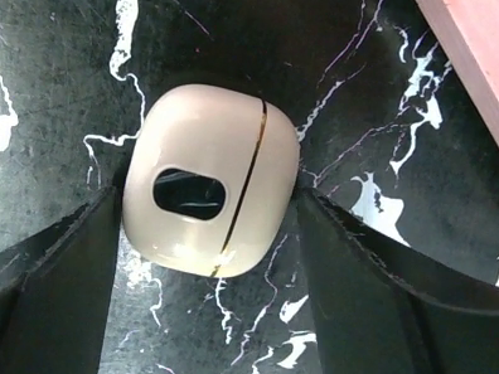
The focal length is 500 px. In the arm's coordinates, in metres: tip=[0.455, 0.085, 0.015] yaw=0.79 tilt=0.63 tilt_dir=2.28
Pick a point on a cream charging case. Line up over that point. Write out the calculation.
Cream charging case: at (211, 180)
Going straight down, the gripper lands at: (205, 195)
Offset right in the picture ≈ 0.001 m
Offset up in the picture ≈ 0.011 m
Picture right, in the arm's axes = (cos(yaw), sin(yaw)) = (cos(0.79), sin(0.79)) = (0.704, 0.710)
Picture up, in the arm's axes = (-sin(yaw), cos(yaw)) = (-0.710, 0.704)
Move = offset right × picture right + offset up × picture up = 0.001 × (0.704, 0.710) + 0.011 × (-0.710, 0.704) = (-0.007, 0.008) m
Target = tip + move = (0.455, 0.085) + (-0.007, 0.008) = (0.448, 0.093) m
Length of the move = √((-0.007)² + 0.008²) = 0.011 m
Lined up to begin with (within 0.02 m)? 0.011 < 0.02, so yes
